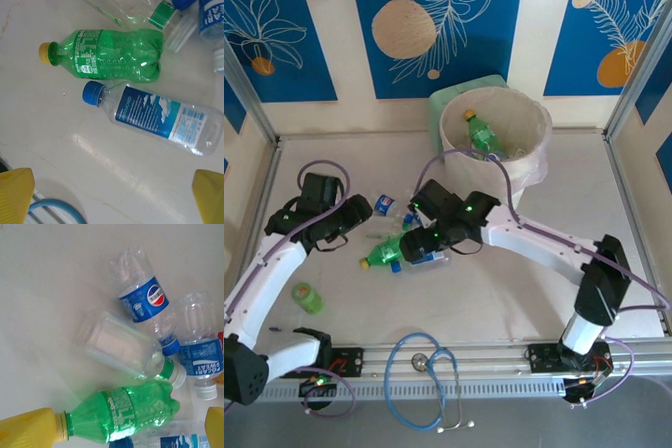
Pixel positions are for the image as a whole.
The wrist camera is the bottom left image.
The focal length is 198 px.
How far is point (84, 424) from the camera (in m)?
0.218
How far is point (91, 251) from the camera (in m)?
0.278
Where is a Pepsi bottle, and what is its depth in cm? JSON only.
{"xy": [144, 299], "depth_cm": 24.7}
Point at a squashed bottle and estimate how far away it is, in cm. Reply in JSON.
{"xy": [121, 347], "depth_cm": 22.9}
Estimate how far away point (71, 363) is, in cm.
25.9
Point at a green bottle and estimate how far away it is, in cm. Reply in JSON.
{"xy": [121, 412], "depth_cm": 22.2}
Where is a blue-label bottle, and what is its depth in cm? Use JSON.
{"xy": [199, 349], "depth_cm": 27.8}
